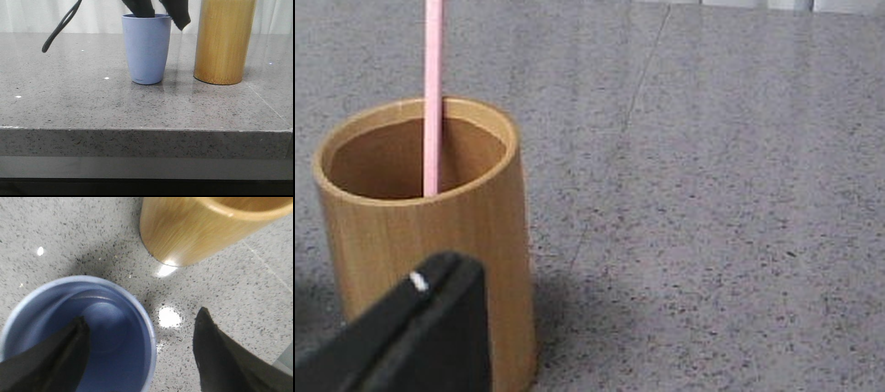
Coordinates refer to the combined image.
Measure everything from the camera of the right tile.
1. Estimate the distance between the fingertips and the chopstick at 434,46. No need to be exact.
Around 273 millimetres.
